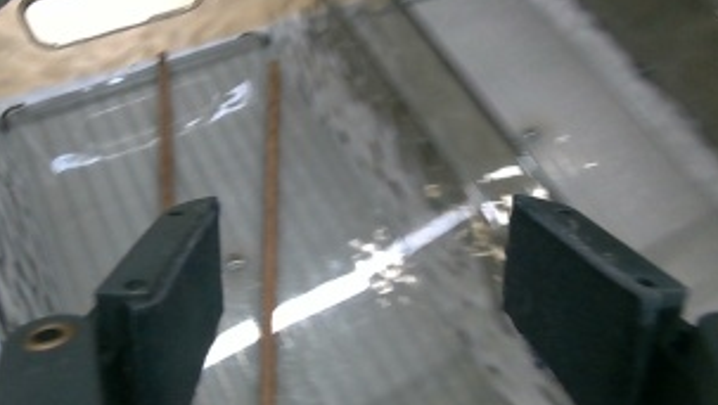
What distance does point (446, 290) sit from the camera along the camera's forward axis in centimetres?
22.9

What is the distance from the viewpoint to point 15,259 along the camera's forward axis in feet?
0.574

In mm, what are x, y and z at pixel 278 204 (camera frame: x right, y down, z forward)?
(-40, 1, 251)

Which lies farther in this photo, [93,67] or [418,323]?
[93,67]

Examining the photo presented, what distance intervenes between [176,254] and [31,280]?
0.143 metres

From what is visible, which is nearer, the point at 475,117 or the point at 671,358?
the point at 671,358

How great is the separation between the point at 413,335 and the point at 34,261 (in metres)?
0.164

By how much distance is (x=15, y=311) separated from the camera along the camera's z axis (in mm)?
151

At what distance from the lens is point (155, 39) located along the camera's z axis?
269 millimetres

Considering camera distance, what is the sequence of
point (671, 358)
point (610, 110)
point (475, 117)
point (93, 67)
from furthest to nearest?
point (610, 110)
point (93, 67)
point (475, 117)
point (671, 358)

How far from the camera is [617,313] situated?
73mm

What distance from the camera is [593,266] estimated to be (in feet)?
0.253

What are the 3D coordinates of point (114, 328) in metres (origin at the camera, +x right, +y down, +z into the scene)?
(-0.032, 0.017, 0.066)

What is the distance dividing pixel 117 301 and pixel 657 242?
282 millimetres

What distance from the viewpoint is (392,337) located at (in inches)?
9.06

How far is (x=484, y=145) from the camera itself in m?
0.210

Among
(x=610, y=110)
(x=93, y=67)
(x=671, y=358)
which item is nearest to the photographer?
(x=671, y=358)

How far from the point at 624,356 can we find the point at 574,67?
11.66 inches

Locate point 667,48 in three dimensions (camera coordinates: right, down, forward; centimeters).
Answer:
(17.3, -8.7, 29.9)

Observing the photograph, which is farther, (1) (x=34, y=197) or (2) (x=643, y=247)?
(2) (x=643, y=247)

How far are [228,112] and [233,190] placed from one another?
4.8 cm

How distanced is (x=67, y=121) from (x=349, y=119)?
0.476 ft

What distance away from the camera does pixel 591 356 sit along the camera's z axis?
7.9 cm
